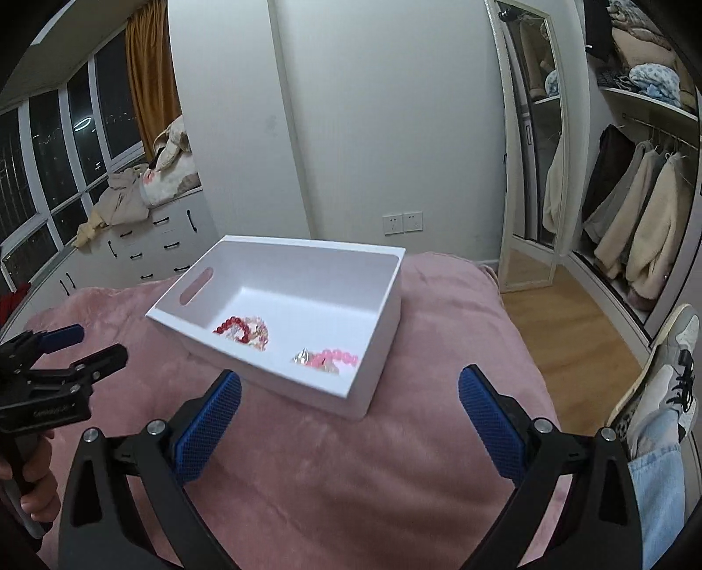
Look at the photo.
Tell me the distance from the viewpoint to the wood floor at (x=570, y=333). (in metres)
0.908m
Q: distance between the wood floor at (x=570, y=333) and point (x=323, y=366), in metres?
1.187m
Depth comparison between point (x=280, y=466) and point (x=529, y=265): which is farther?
point (x=529, y=265)
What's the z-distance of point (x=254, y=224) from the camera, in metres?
0.983m
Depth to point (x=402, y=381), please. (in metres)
0.271m
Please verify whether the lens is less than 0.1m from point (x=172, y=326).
no
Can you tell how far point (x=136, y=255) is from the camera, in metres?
1.362m
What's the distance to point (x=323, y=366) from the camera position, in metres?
0.307m
